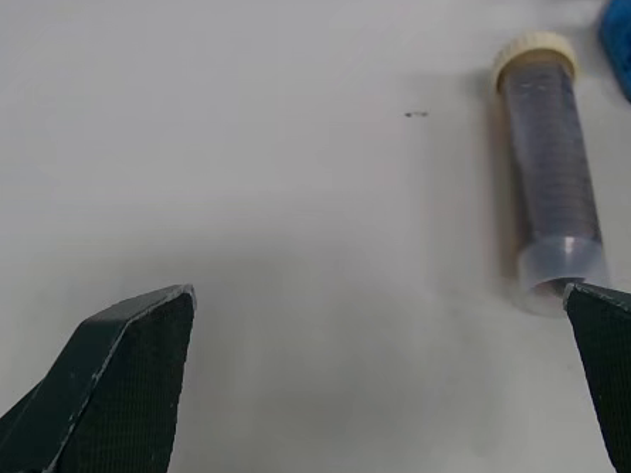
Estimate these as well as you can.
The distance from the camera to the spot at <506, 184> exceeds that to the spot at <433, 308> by 0.030 metres.
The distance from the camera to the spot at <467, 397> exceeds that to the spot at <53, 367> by 0.093 metres.
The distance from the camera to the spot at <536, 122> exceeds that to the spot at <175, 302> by 0.112 metres.
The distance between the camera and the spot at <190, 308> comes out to 0.101 metres.
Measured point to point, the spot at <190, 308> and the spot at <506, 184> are 0.153 metres apart.
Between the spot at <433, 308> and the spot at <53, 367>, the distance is 0.137 metres.
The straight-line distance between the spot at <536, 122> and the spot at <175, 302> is 0.162 metres.
